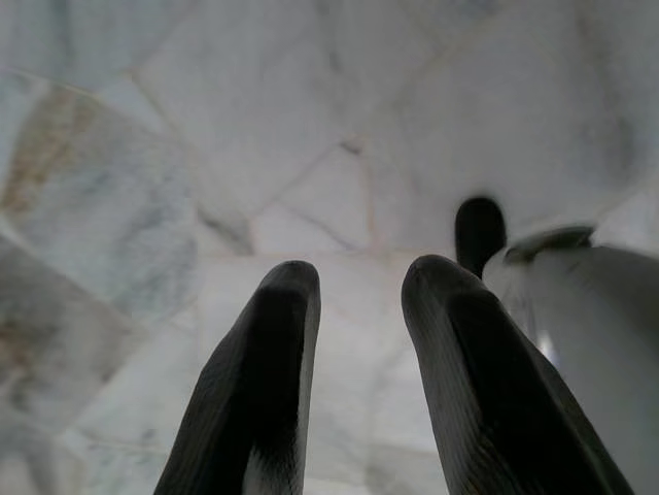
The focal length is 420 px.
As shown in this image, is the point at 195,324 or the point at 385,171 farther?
the point at 195,324

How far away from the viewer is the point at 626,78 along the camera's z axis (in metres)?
0.57

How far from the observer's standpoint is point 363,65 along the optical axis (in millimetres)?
620

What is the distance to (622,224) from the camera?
595mm

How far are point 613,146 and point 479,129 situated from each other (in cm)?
18.4

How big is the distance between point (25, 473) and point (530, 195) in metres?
1.13

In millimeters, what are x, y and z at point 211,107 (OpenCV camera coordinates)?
(-194, -221, 670)

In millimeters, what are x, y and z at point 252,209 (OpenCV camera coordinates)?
(-131, -59, 683)

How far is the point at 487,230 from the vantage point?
605 millimetres

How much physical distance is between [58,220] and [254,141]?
0.45m

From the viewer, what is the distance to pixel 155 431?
2.698ft

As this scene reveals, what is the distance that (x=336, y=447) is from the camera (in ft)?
2.37

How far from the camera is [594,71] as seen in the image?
577 mm

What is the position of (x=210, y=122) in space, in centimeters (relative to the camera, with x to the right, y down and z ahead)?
(-19.7, -19.9, 67.3)

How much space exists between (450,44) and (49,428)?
1045 mm

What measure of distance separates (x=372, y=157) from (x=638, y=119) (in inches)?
14.51

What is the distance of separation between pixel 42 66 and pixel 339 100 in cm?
59.6

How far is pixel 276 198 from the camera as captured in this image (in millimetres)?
673

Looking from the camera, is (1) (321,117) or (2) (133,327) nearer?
(1) (321,117)

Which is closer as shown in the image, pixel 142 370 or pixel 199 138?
pixel 199 138

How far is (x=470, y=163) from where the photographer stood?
2.011ft
